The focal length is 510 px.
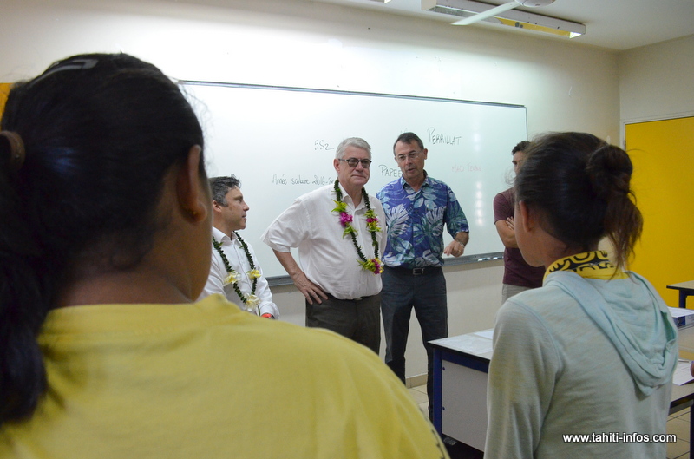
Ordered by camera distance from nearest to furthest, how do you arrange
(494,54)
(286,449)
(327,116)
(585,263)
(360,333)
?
(286,449)
(585,263)
(360,333)
(327,116)
(494,54)

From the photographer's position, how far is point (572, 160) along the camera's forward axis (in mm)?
1131

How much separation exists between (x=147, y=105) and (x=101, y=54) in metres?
0.09

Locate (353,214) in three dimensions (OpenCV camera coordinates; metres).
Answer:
(0.04, -0.09, 3.29)

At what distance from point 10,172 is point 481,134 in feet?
15.4

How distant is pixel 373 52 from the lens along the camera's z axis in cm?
419

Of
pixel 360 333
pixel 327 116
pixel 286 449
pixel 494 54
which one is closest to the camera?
pixel 286 449

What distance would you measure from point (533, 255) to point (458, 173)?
11.6 ft

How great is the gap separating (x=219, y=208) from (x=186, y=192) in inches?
88.5

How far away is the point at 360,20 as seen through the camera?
13.6 ft

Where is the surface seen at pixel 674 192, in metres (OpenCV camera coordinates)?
(3.64, -0.41, 5.69)

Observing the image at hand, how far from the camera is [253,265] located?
9.62ft

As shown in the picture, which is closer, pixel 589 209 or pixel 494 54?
pixel 589 209

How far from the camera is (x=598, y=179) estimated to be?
110cm

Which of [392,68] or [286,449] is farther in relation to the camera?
[392,68]

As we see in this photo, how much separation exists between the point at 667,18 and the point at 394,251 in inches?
143

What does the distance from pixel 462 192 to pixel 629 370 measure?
3.76 meters

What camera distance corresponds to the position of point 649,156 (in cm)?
595

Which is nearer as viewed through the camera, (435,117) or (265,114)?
(265,114)

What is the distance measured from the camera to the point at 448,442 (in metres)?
2.43

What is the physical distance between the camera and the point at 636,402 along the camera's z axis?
104 centimetres

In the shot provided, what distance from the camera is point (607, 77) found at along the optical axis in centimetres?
592

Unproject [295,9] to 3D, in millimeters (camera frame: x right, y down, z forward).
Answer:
(-384, -1638, 3805)
